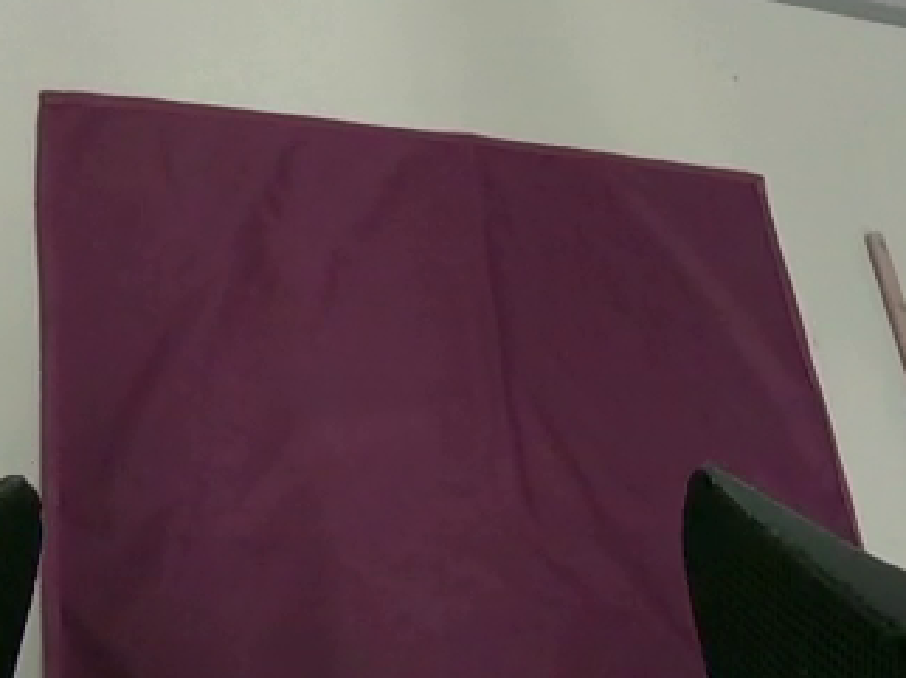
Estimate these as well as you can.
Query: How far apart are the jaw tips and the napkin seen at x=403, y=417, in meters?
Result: about 0.431 meters
